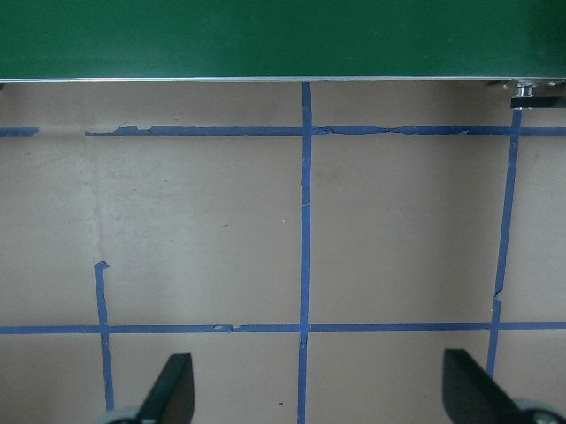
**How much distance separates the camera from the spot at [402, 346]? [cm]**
51.8 cm.

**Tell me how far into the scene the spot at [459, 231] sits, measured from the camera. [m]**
0.492 m.

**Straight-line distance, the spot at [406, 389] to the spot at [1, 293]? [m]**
0.521 m.

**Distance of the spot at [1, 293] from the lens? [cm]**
49.7 cm.

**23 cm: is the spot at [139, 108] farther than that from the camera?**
Yes.

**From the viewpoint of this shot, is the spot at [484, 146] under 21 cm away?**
No.

